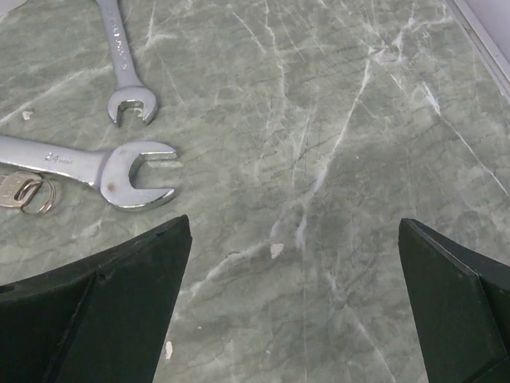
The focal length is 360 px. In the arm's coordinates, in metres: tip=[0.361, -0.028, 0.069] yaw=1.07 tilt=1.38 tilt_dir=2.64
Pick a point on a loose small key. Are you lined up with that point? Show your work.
Loose small key: pixel (8, 189)
Going straight down, the gripper lands at: (296, 268)
Offset right in the image ≈ -0.174 m
Offset up in the image ≈ 0.044 m
Image right, in the arm's axes = (cos(yaw), sin(yaw)) = (cos(1.07), sin(1.07)) = (0.480, 0.877)
Image up, in the arm's axes = (-sin(yaw), cos(yaw)) = (-0.877, 0.480)
Move = offset right × image right + offset up × image up = -0.174 × (0.480, 0.877) + 0.044 × (-0.877, 0.480) = (-0.122, -0.131) m
New position = tip + move = (0.361, -0.028) + (-0.122, -0.131) = (0.239, -0.159) m
Distance to move = √((-0.122)² + (-0.131)²) = 0.179 m
Lined up (within 0.02 m)? 0.179 ≥ 0.02, so no
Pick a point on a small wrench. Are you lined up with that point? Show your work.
Small wrench: pixel (121, 54)
Going straight down, the gripper lands at: (296, 268)
Offset right in the image ≈ -0.135 m
Offset up in the image ≈ 0.157 m
Image right, in the arm's axes = (cos(yaw), sin(yaw)) = (cos(1.07), sin(1.07)) = (0.480, 0.877)
Image up, in the arm's axes = (-sin(yaw), cos(yaw)) = (-0.877, 0.480)
Move = offset right × image right + offset up × image up = -0.135 × (0.480, 0.877) + 0.157 × (-0.877, 0.480) = (-0.202, -0.043) m
New position = tip + move = (0.361, -0.028) + (-0.202, -0.043) = (0.159, -0.071) m
Distance to move = √((-0.202)² + (-0.043)²) = 0.207 m
Lined up (within 0.02 m)? 0.207 ≥ 0.02, so no
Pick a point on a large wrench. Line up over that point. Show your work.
Large wrench: pixel (75, 162)
Going straight down, the gripper lands at: (296, 268)
Offset right in the image ≈ -0.138 m
Offset up in the image ≈ 0.061 m
Image right, in the arm's axes = (cos(yaw), sin(yaw)) = (cos(1.07), sin(1.07)) = (0.480, 0.877)
Image up, in the arm's axes = (-sin(yaw), cos(yaw)) = (-0.877, 0.480)
Move = offset right × image right + offset up × image up = -0.138 × (0.480, 0.877) + 0.061 × (-0.877, 0.480) = (-0.120, -0.092) m
New position = tip + move = (0.361, -0.028) + (-0.120, -0.092) = (0.241, -0.120) m
Distance to move = √((-0.120)² + (-0.092)²) = 0.151 m
Already lined up (within 0.02 m)? 0.151 ≥ 0.02, so no
